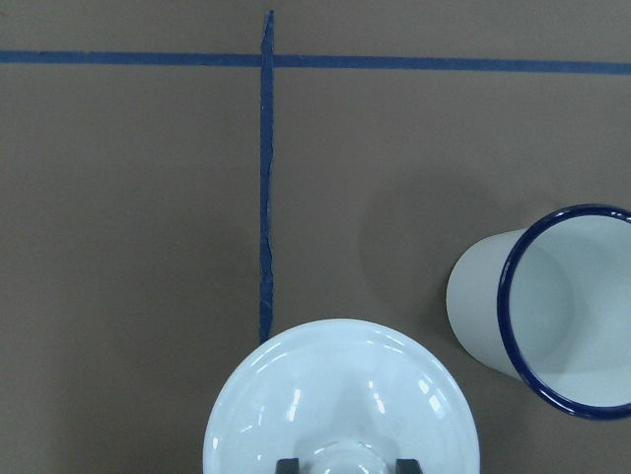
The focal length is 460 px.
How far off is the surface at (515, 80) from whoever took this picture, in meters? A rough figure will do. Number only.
0.35
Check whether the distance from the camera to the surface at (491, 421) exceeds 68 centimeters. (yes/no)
No.
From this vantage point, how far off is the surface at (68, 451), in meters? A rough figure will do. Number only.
0.31
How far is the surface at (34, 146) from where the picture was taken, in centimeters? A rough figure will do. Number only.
32
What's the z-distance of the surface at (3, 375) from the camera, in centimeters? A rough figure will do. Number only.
31
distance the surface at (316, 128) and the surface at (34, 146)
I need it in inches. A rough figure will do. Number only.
8
